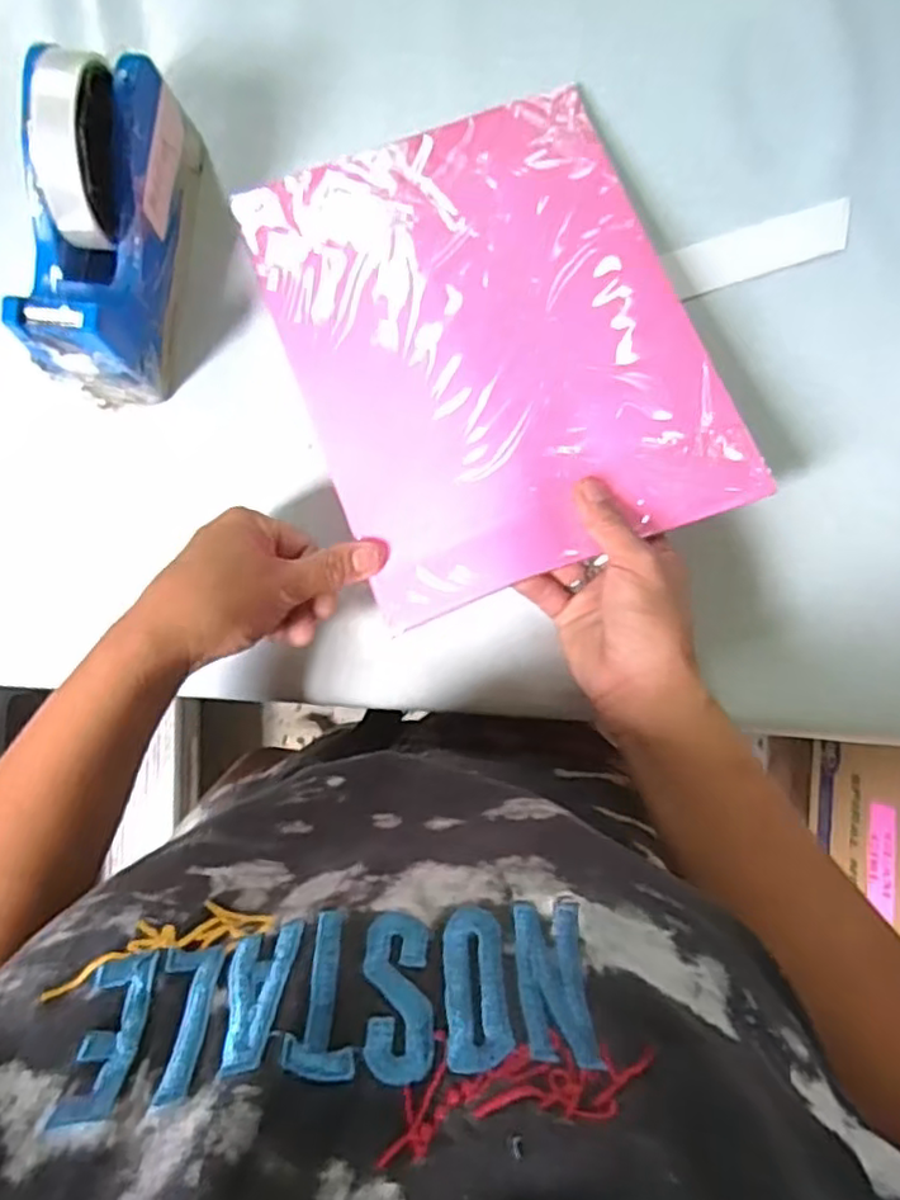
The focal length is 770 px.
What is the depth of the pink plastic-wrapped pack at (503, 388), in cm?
42.7
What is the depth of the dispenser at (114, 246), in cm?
39.6
